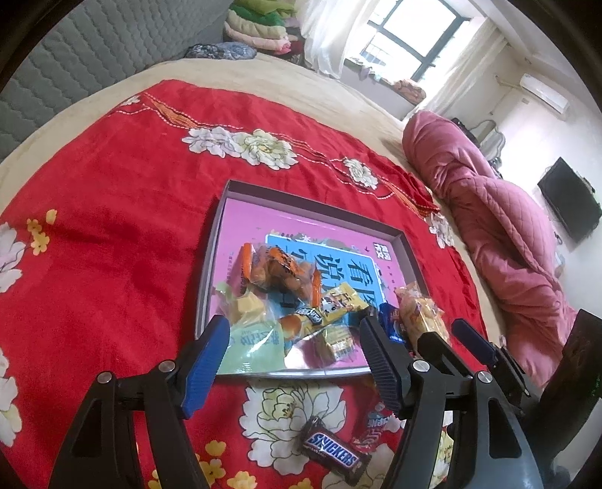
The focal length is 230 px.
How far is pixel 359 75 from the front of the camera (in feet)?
7.20

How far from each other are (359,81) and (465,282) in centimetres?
273.7

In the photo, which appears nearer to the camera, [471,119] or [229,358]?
[229,358]

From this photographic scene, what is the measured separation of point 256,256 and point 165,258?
0.10 m

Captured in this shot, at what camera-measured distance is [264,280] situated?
0.21m

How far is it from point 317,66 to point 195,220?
247.8 centimetres

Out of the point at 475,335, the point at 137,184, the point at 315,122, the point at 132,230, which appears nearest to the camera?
the point at 475,335

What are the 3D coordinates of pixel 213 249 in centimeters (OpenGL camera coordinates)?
(-9.2, -0.4, -23.5)

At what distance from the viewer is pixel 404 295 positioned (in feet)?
1.03

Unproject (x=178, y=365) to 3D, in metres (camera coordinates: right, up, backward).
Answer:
(-0.047, -0.045, -0.071)

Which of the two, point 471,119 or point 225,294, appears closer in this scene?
point 225,294

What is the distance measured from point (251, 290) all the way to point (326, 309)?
2.98 inches

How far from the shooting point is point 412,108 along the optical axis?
2431 millimetres

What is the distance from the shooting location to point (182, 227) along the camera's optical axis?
231 mm

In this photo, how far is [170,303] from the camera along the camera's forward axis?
185mm

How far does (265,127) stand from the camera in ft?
1.49

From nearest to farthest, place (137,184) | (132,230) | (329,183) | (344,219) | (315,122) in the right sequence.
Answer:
(132,230) < (137,184) < (344,219) < (329,183) < (315,122)

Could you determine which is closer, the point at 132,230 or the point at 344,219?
the point at 132,230

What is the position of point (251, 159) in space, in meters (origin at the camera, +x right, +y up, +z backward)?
(-0.082, 0.144, -0.371)

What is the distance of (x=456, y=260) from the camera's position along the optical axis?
0.52m

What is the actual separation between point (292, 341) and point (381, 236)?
0.26m

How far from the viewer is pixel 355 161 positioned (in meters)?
0.52

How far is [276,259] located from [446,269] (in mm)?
426
